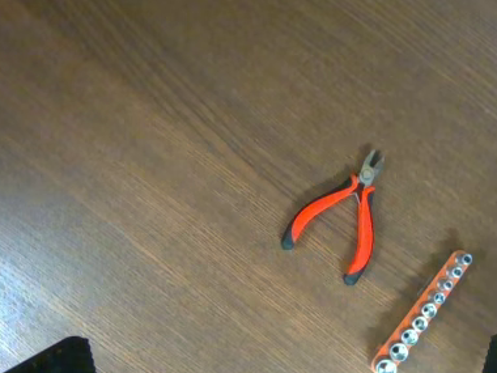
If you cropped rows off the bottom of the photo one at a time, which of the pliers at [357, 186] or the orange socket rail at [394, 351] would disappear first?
the orange socket rail
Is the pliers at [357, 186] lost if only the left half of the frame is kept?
yes
